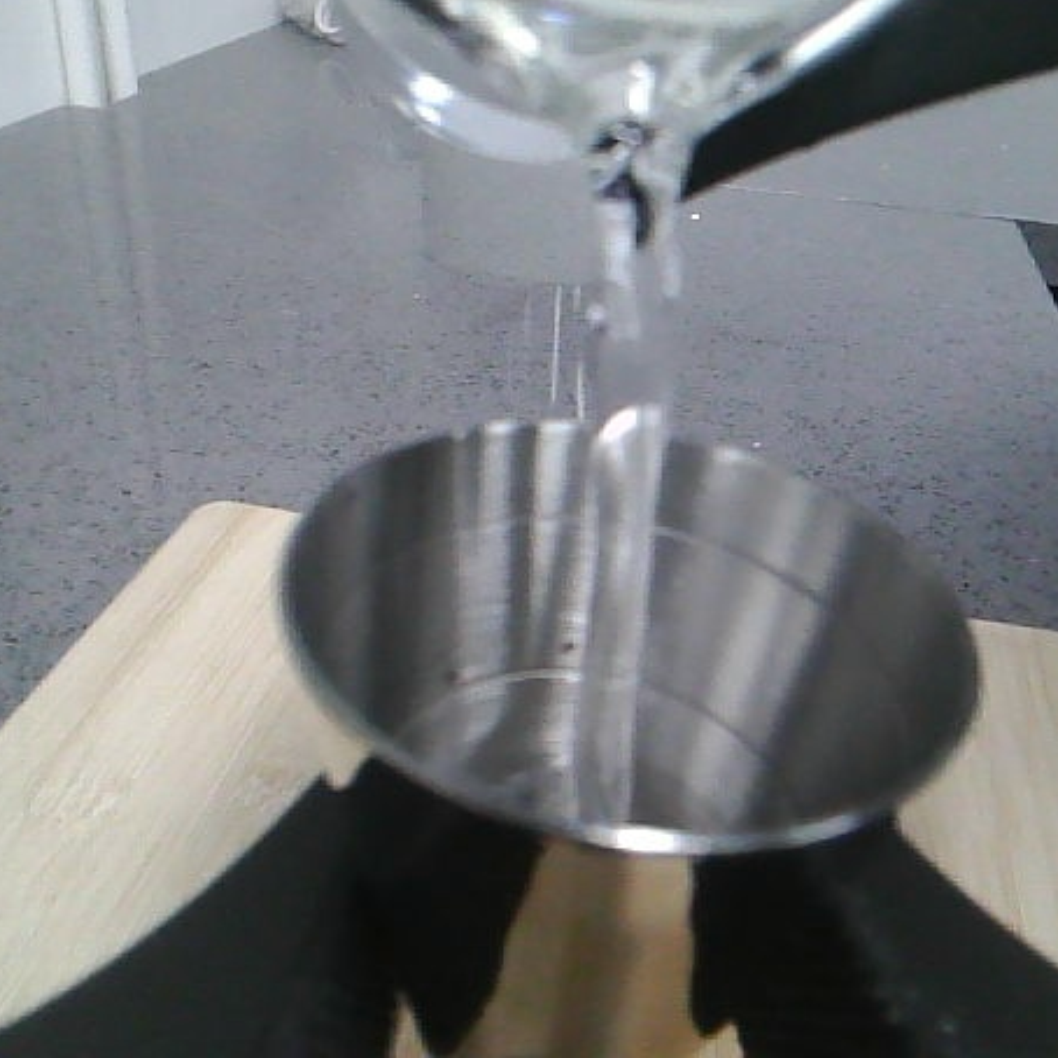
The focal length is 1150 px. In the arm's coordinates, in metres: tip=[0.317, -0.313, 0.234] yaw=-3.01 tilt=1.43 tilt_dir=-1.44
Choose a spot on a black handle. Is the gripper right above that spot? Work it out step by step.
Black handle: pixel (1017, 8)
Where the gripper would land: (577, 778)
Offset right in the image: about 0.028 m
Offset up in the image: about 0.000 m
Image right, in the arm's axes = (cos(yaw), sin(yaw)) = (cos(-3.01), sin(-3.01)) = (-0.991, -0.131)
Image up, in the arm's axes = (-sin(yaw), cos(yaw)) = (0.131, -0.991)
Move = offset right * image right + offset up * image up = 0.028 * (-0.991, -0.131) + 0.000 * (0.131, -0.991) = (-0.028, -0.004) m
Target = tip + move = (0.317, -0.313) + (-0.028, -0.004) = (0.289, -0.317) m
Length of the move = sqrt((-0.028)^2 + (-0.004)^2) = 0.028 m
Lined up (within 0.02 m)? 0.028 >= 0.02, so no
